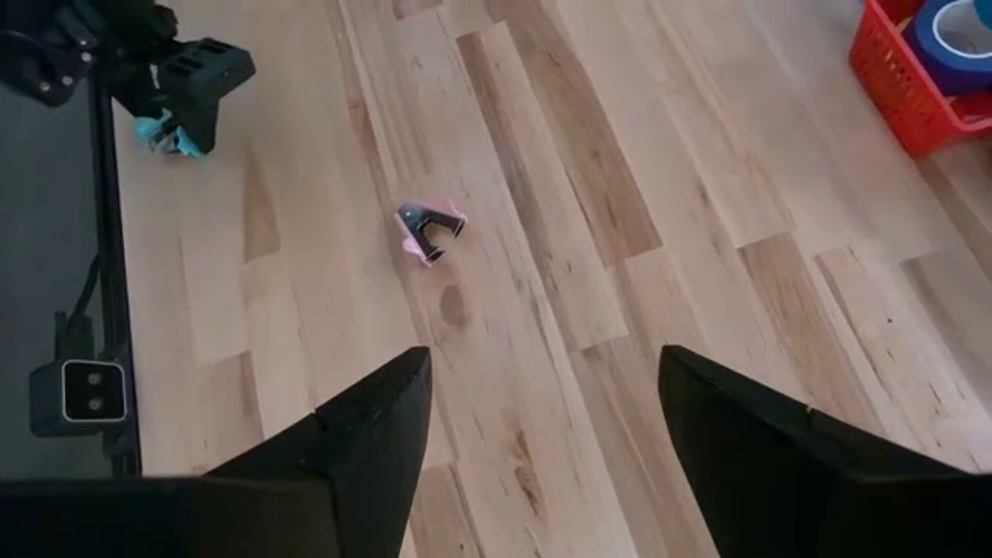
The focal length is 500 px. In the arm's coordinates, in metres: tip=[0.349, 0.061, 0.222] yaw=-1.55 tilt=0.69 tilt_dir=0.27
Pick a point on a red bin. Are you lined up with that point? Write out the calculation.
Red bin: pixel (892, 78)
Spot straight below the gripper: (594, 412)
Gap right in the picture ≈ 0.204 m
Gap up in the picture ≈ 0.208 m
Picture right, in the arm's axes = (cos(yaw), sin(yaw)) = (cos(-1.55), sin(-1.55)) = (0.021, -1.000)
Picture up, in the arm's axes = (-sin(yaw), cos(yaw)) = (1.000, 0.021)
Move = gap right × picture right + gap up × picture up = 0.204 × (0.021, -1.000) + 0.208 × (1.000, 0.021) = (0.212, -0.200) m
Target = tip + move = (0.349, 0.061) + (0.212, -0.200) = (0.561, -0.139) m
Length of the move = √(0.212² + (-0.200)²) = 0.291 m
Lined up (within 0.02 m)? 0.291 ≥ 0.02, so no
